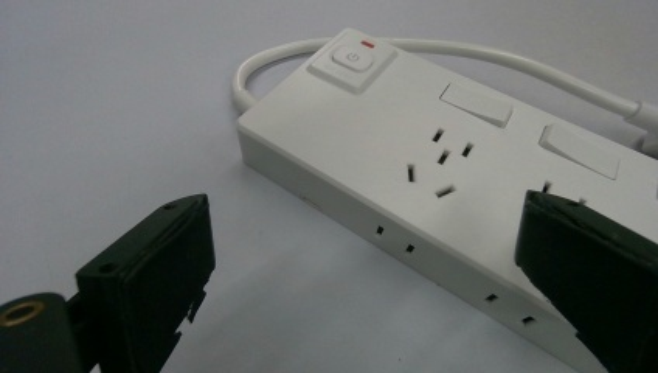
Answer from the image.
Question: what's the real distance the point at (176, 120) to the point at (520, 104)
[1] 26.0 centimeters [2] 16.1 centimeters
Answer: [2]

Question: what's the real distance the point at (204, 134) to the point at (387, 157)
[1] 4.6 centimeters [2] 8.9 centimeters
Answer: [2]

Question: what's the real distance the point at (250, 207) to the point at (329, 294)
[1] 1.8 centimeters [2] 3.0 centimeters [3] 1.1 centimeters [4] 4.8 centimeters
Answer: [4]

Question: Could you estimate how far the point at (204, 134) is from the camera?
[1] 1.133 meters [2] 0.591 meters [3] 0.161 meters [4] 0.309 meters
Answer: [3]

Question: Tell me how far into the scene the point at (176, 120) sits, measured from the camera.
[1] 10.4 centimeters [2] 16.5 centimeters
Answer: [2]

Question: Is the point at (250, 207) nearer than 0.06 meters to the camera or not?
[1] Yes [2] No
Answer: [2]

